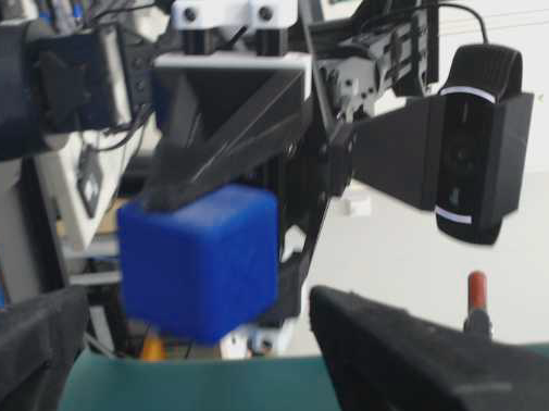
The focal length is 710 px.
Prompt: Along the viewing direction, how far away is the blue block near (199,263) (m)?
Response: 0.213

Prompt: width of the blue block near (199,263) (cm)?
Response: 5.3

